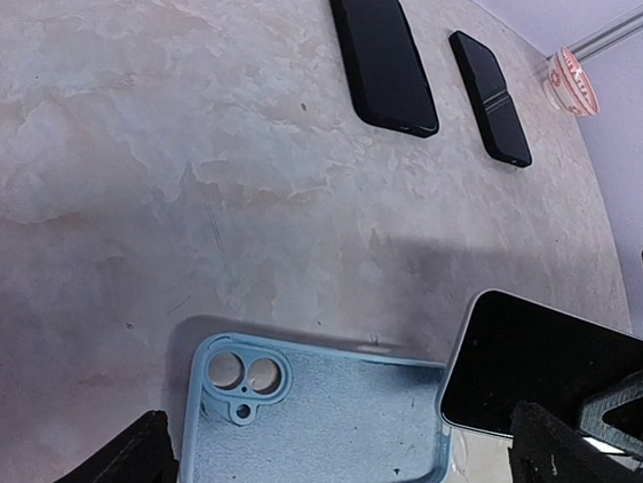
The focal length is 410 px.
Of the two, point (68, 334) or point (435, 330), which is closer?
point (68, 334)

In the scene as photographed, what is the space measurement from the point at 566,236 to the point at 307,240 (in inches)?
13.84

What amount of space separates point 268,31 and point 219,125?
0.277ft

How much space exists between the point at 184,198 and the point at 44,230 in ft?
0.212

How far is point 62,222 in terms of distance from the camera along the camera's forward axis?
140 mm

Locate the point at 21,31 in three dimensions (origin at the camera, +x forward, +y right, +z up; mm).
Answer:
(142, -149, 102)

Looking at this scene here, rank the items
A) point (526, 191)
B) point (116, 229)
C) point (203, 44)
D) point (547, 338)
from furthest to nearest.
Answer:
point (526, 191), point (203, 44), point (547, 338), point (116, 229)

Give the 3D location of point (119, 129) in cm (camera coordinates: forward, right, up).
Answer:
(16.3, -9.2, 5.0)

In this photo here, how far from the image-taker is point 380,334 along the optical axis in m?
0.215

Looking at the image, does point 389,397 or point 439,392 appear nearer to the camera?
point 439,392

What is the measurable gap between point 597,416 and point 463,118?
265 mm

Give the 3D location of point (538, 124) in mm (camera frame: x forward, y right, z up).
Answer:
(450, 276, 150)

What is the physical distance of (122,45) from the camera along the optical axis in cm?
17.3

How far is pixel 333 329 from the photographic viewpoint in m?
0.199

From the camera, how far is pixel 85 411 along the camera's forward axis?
126 millimetres

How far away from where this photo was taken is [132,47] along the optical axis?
6.93 inches

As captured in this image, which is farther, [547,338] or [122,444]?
[547,338]

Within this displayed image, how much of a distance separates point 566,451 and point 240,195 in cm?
16.8

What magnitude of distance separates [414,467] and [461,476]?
48 mm

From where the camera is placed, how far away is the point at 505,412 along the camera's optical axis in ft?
0.566

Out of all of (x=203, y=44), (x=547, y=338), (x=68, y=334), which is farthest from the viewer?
(x=203, y=44)

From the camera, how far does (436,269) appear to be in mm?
255

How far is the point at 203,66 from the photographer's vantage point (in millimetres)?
197
